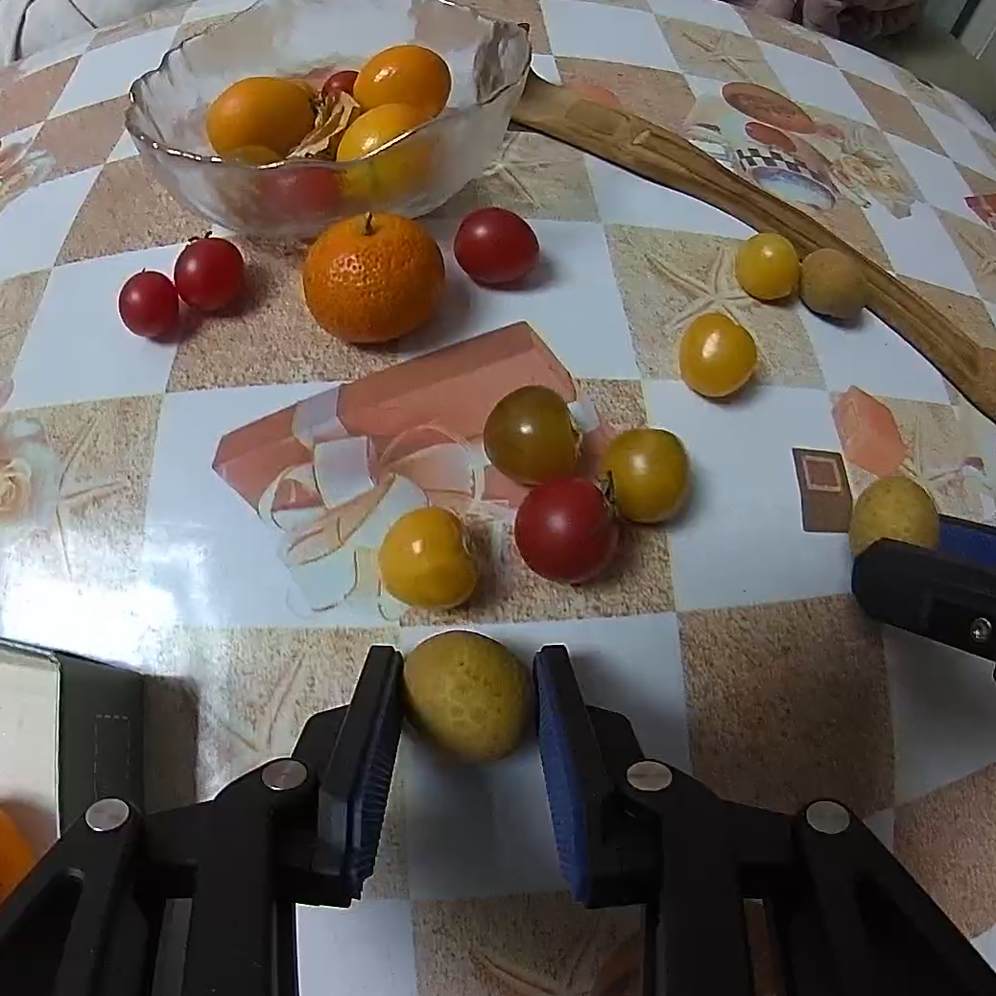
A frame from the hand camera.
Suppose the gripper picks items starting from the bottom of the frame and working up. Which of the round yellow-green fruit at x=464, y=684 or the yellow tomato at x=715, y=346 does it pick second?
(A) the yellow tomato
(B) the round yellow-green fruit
(A) the yellow tomato
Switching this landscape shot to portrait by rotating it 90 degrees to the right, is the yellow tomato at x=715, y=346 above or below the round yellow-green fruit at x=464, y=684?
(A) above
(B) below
(B) below
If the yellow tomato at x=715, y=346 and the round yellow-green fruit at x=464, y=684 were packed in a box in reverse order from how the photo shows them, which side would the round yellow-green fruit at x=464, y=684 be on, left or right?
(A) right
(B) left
(A) right
